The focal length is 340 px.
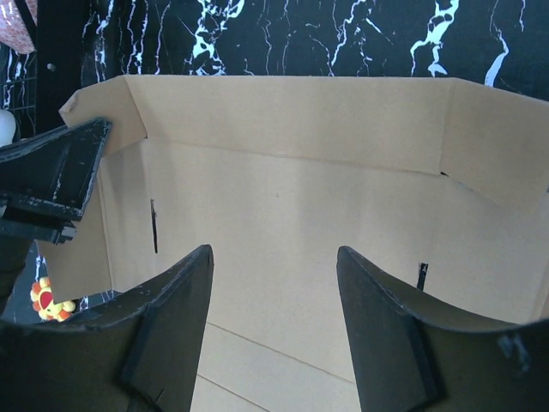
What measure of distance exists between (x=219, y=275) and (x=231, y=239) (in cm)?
4.0

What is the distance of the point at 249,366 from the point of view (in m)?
0.316

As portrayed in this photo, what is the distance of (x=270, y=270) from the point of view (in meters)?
0.299

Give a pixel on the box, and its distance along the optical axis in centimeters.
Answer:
(283, 172), 27.5 centimeters

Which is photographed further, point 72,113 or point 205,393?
point 205,393

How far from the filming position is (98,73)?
1.360 ft

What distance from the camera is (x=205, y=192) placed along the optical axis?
32.1cm

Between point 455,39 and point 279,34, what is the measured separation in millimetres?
145

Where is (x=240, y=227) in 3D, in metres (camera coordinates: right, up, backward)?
(-0.034, -0.016, -0.309)

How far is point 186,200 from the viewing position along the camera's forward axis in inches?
13.15

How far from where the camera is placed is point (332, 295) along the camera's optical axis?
27.4 cm

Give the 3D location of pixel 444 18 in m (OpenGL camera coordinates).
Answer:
(0.121, 0.138, -0.240)

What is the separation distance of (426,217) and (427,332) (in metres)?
0.184

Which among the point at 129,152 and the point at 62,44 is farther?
the point at 62,44

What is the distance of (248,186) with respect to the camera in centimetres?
29.6

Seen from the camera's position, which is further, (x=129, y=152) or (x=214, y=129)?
(x=129, y=152)

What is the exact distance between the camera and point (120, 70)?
397 mm

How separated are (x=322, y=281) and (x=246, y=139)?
0.132 m
